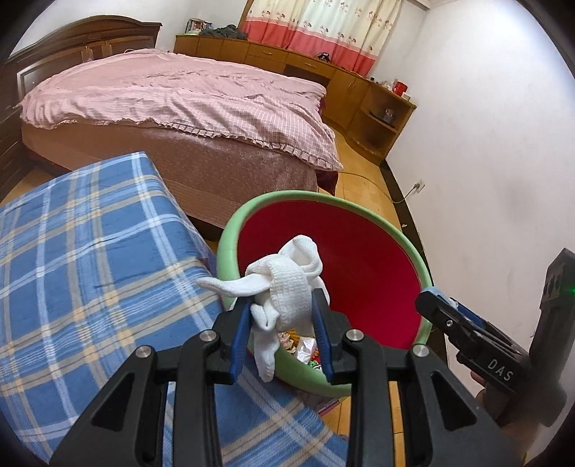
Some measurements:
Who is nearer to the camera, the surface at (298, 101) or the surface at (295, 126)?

The surface at (295, 126).

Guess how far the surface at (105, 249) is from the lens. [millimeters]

163 millimeters.

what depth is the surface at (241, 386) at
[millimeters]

133 millimeters.

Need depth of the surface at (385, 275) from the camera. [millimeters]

291 millimeters.

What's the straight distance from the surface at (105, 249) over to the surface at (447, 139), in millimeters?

1754 millimeters.

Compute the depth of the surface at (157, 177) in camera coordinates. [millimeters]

262 millimeters.

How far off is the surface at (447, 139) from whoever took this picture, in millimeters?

1110 millimeters.

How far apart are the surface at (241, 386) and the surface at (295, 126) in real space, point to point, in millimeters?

639 millimeters.

